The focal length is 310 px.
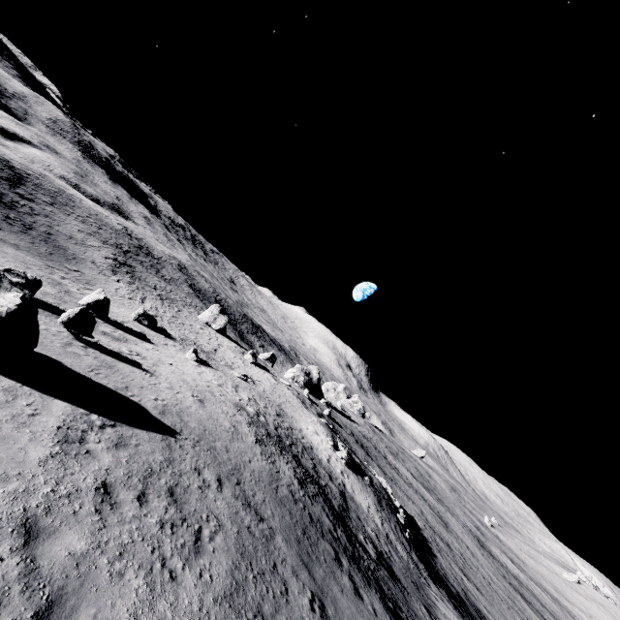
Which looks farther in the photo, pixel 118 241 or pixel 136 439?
pixel 118 241

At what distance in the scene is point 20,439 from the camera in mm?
7734

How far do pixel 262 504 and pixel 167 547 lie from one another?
5.97 meters

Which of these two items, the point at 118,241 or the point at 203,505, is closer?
the point at 203,505

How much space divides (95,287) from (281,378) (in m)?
36.5

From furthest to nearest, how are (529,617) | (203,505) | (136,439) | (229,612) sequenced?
(529,617) > (136,439) > (203,505) > (229,612)

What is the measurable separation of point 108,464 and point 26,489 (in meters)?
2.36

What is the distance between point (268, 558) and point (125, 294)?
44746 mm

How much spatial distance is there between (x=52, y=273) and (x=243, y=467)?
32.4 metres

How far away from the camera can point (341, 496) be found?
948 inches

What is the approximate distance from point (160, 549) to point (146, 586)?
3.53ft

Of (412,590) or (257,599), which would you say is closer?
(257,599)

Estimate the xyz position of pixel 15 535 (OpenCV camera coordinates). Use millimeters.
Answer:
(-5408, 4129, 5684)

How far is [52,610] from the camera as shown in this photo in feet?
16.5

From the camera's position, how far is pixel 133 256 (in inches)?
2591

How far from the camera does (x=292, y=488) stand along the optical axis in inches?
674

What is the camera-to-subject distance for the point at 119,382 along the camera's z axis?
1432cm

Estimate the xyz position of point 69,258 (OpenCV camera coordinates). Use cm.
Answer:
(-3203, -690, 4125)

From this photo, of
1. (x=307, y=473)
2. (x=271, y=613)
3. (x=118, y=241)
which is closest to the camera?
(x=271, y=613)

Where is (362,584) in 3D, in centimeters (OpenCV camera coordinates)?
(233, 1211, 1366)

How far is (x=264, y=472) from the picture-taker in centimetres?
1627

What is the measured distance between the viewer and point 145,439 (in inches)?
447

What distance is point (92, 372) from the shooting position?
13516 mm
